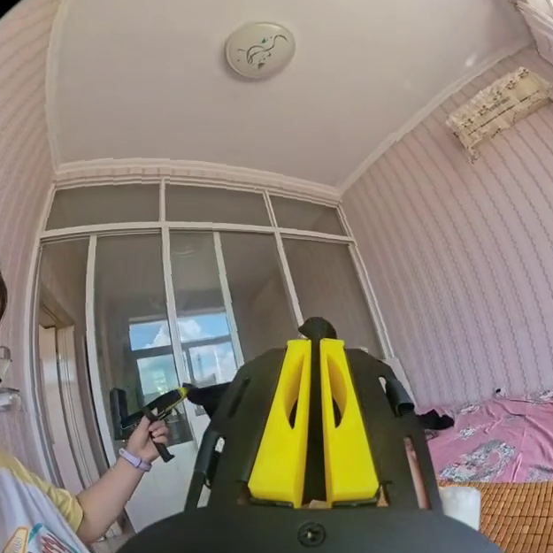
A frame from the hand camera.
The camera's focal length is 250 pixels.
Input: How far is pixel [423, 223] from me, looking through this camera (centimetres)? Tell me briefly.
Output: From the viewpoint of this photo, pixel [423, 223] is 196.9 cm away.
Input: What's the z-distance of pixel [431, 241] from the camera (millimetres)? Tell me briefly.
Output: Pixel [431, 241] is at a depth of 1887 mm.
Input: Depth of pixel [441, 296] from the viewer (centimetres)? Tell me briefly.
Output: Along the camera's viewing axis, pixel [441, 296] is 174.4 cm out.
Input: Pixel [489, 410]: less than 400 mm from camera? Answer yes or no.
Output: No.
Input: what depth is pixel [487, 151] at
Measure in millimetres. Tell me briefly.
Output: In camera coordinates, pixel [487, 151] has a depth of 1453 mm.
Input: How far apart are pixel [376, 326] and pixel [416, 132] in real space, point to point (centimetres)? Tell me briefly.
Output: Pixel [416, 132] lies at a distance from pixel [376, 326] of about 202.3 cm.
